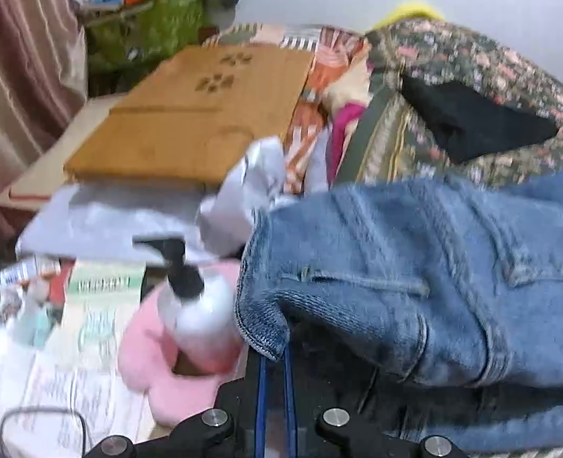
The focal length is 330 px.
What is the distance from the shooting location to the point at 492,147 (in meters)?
0.376

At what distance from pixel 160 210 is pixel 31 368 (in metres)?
0.298

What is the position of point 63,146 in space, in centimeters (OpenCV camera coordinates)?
(-59.1, -24.7, 73.7)

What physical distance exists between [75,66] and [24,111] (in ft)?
0.978

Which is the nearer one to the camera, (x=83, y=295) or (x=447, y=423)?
(x=447, y=423)

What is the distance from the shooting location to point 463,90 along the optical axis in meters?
0.528

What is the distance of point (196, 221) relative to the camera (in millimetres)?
450

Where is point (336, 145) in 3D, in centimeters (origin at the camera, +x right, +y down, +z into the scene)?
(6.9, -10.7, 40.1)

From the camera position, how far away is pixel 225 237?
39.4cm

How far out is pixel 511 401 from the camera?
11.8 cm

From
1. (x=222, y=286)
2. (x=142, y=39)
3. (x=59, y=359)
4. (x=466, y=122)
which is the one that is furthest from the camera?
(x=142, y=39)

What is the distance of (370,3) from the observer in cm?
122.1

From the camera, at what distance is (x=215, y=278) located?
10.71 inches

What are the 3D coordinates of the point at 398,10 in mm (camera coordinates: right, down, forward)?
(535, -1034, 1202)

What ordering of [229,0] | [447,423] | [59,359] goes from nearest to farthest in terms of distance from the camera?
[447,423] < [59,359] < [229,0]

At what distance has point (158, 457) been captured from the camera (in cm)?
5.8

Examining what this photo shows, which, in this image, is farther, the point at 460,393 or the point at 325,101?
the point at 325,101

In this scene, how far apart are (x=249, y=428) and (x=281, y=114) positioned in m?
0.479

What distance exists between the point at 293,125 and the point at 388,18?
1196mm

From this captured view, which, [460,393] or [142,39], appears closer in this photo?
[460,393]

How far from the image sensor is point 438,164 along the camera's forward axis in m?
0.352

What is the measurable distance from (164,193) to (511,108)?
0.629 m

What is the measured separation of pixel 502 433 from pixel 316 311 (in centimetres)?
12.3
